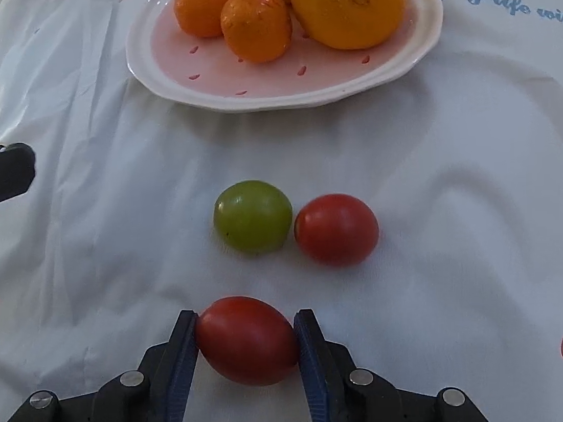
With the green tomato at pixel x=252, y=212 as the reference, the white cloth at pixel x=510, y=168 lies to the right in the picture.
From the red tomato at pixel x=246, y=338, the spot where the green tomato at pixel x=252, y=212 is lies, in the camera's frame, 0 centimeters to the right, 4 centimeters up and 2 centimeters forward.
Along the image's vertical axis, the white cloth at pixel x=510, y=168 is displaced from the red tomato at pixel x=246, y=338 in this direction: up.
